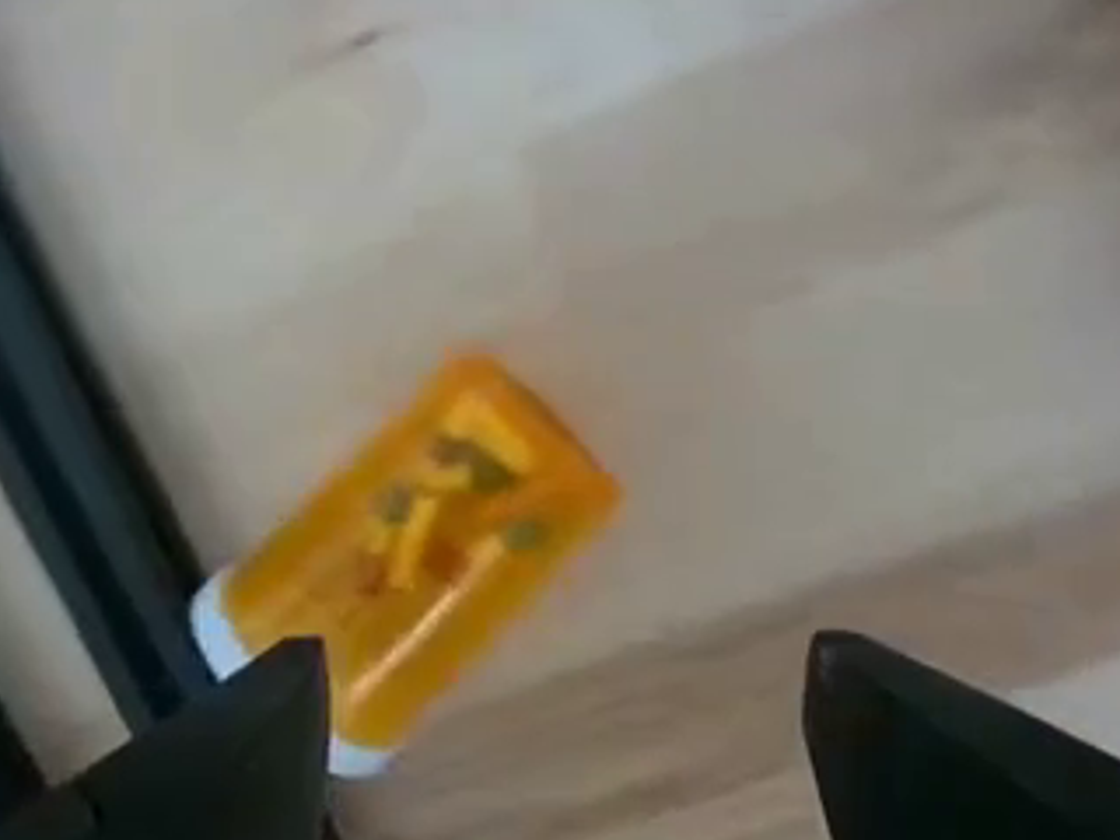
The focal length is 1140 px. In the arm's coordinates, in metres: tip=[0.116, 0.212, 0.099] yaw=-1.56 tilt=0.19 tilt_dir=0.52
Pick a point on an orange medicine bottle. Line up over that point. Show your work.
Orange medicine bottle: at (439, 530)
Where the gripper would land: (572, 497)
Gap right in the image ≈ -0.024 m
Gap up in the image ≈ -0.006 m
Image right, in the arm's axes = (cos(yaw), sin(yaw)) = (cos(-1.56), sin(-1.56)) = (0.011, -1.000)
Image up, in the arm's axes = (-sin(yaw), cos(yaw)) = (1.000, 0.011)
Move = gap right × image right + gap up × image up = -0.024 × (0.011, -1.000) + (-0.006) × (1.000, 0.011) = (-0.006, 0.024) m
Target = tip + move = (0.116, 0.212) + (-0.006, 0.024) = (0.110, 0.236) m
Length of the move = √((-0.006)² + 0.024²) = 0.025 m
Lined up to begin with (within 0.02 m)? 0.025 ≥ 0.02, so no
